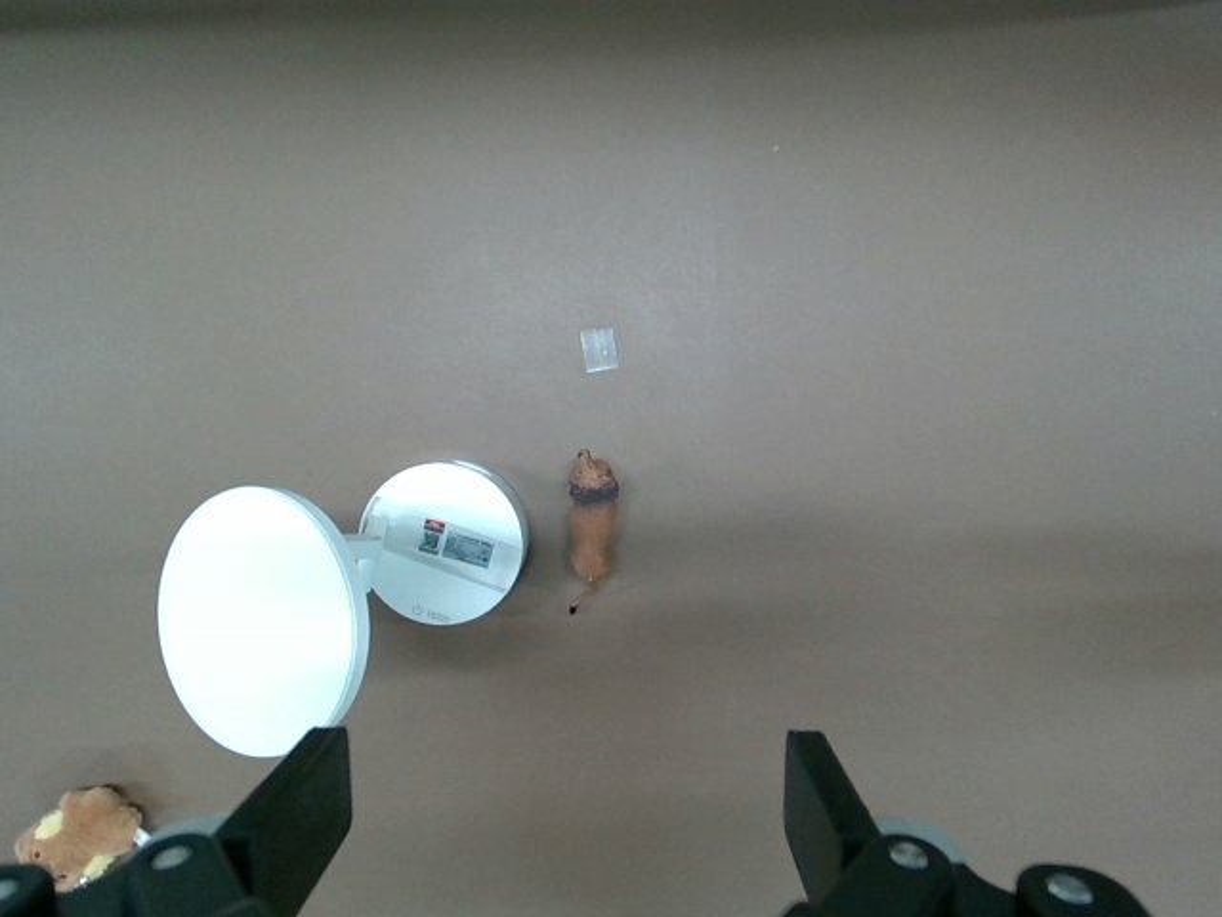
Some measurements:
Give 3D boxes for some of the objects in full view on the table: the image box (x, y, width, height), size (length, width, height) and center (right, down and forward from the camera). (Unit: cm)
- brown toy animal: [569, 449, 50, 164]; [11.1, 3.1, 7.4]; [-1.2, 4.9, 51.9] cm

